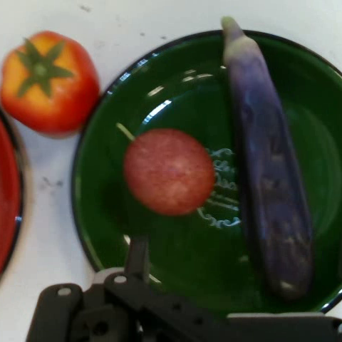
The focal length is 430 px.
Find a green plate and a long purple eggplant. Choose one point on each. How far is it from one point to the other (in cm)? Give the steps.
Green plate: pixel (333, 142), depth ≈ 33.0 cm
Long purple eggplant: pixel (268, 164), depth ≈ 29.9 cm
Gap across the image ≈ 5.9 cm
Depth gap = 33.0 - 29.9 = 3.1 cm
Distance = sqrt(gap across the image^2 + depth gap^2) = sqrt(5.9^2 + 3.1^2) = 6.7 cm
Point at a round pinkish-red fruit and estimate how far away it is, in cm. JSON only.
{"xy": [169, 171], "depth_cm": 28.9}
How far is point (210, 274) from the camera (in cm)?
33.1
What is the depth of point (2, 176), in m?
0.353
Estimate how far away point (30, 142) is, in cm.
36.0
